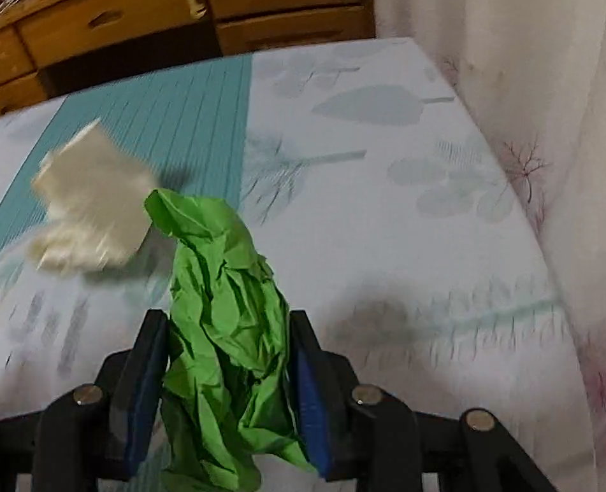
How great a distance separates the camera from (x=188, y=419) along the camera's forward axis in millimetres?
91

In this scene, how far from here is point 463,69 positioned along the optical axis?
35.8 centimetres

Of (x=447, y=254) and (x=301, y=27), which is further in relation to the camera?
(x=301, y=27)

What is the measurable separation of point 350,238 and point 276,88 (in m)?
0.172

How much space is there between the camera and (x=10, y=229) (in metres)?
0.246

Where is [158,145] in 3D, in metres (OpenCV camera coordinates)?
(-0.113, -0.079, 0.285)

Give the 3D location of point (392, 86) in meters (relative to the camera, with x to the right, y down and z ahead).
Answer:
(0.080, -0.130, 0.304)

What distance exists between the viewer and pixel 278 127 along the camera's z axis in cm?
28.2

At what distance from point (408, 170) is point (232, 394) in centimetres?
19.2

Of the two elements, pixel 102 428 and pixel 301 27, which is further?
pixel 301 27

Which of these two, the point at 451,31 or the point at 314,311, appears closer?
the point at 314,311

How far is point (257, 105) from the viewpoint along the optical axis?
0.994 ft

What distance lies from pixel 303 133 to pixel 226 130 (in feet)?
0.198

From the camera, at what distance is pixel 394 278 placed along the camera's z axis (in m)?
0.199

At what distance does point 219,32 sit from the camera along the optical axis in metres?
0.749

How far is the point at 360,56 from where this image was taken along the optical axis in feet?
1.116

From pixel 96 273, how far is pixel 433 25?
0.482 m

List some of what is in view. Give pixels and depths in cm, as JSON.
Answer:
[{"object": "green crumpled paper", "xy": [225, 339], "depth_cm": 9.2}]
